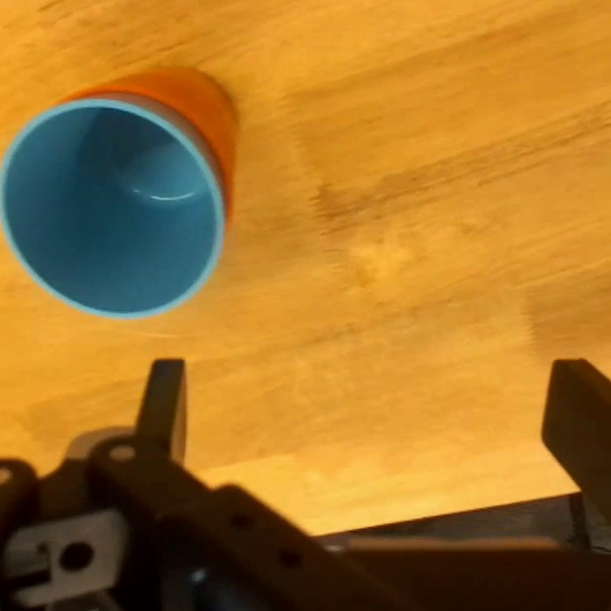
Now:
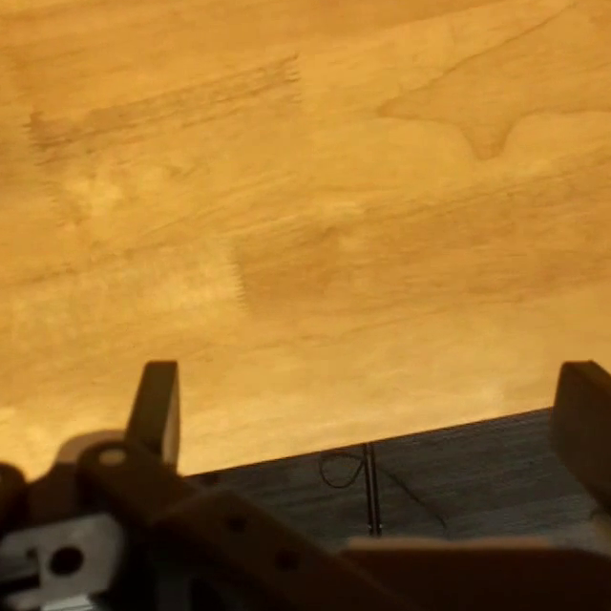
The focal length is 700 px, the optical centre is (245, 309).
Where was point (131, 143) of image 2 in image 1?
[423, 205]
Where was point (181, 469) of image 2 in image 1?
[459, 505]
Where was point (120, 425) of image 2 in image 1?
[398, 467]
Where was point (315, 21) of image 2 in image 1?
out of view
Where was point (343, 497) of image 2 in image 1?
hidden
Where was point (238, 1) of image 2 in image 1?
[553, 49]
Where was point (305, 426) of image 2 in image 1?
hidden
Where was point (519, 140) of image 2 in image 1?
out of view
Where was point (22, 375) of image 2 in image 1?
[302, 426]
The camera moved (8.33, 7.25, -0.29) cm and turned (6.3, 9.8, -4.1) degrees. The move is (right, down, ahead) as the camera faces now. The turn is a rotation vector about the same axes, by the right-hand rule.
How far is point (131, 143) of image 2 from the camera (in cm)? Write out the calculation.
Match in image 1: (423, 205)
Lens distortion: small
Corrected for the turn = (423, 205) rotated by (-6.3, -9.8, 4.1) degrees = (303, 293)
Shift in x = 303 − 131 = 172 px
Pixels from centre = 303 − 245 = 58 px
Depth = (focal length × move right − pixels from centre × move ahead) / shift = (700 × 8.33 − 58 × (-0.29)) / 172 = (5831 − (-16.82)) / 172 = 5847.82 / 172 = 34.0 cm
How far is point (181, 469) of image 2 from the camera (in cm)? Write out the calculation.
Match in image 1: (459, 505)
Lens distortion: small
Corrected for the turn = (459, 505) rotated by (-6.3, -9.8, 4.1) degrees = (322, 593)
Shift in x = 322 − 181 = 141 px
Pixels from centre = 322 − 245 = 77 px
Depth = (focal length × move right − pixels from centre × move ahead) / shift = (700 × 8.33 − 77 × (-0.29)) / 141 = (5831 − (-22.33)) / 141 = 5853.33 / 141 = 41.5 cm
